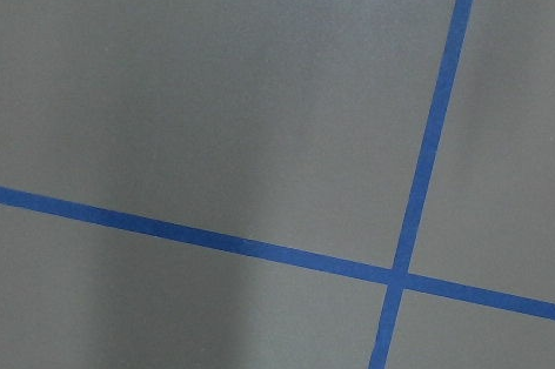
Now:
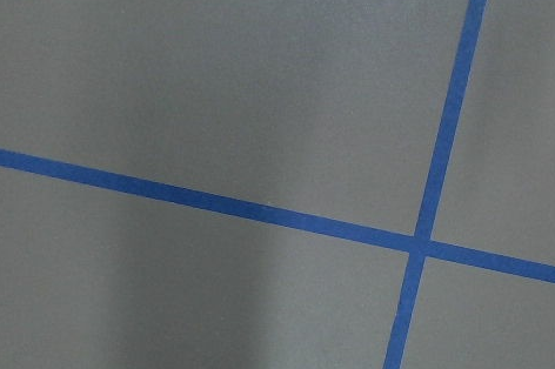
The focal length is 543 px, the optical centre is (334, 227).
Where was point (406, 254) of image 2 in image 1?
[384, 286]
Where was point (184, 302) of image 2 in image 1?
[165, 334]
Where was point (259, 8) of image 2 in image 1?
[240, 46]
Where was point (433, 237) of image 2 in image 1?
[410, 270]
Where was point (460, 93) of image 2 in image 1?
[437, 130]
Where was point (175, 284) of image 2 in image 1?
[156, 316]
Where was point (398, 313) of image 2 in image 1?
[376, 343]
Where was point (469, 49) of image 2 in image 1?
[446, 88]
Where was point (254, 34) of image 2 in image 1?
[236, 71]
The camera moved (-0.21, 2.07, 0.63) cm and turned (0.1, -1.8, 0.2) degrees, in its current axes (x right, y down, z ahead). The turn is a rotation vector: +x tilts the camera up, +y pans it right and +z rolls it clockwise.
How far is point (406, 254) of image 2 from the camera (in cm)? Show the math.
Same point in image 1: (384, 286)
Lens distortion: small
Corrected for the turn = (384, 286) rotated by (-0.1, 1.8, -0.2) degrees = (401, 287)
Disparity in y = 287 − 254 = 33 px
Pixels from centre = 287 − 227 = 60 px
Depth = (focal length × move down − pixels from centre × move ahead) / disparity = (543 × 2.07 − 60 × 0.63) / 33 = (1124.01 − 37.8) / 33 = 1086.21 / 33 = 32.9 cm
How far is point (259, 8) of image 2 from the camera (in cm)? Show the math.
Same point in image 1: (240, 46)
Lens distortion: small
Corrected for the turn = (240, 46) rotated by (-0.1, 1.8, -0.2) degrees = (257, 48)
Disparity in y = 48 − 8 = 40 px
Pixels from centre = 48 − 227 = -179 px
Depth = (focal length × move down − pixels from centre × move ahead) / disparity = (543 × 2.07 − (-179) × 0.63) / 40 = (1124.01 − (-112.77)) / 40 = 1236.78 / 40 = 30.9 cm
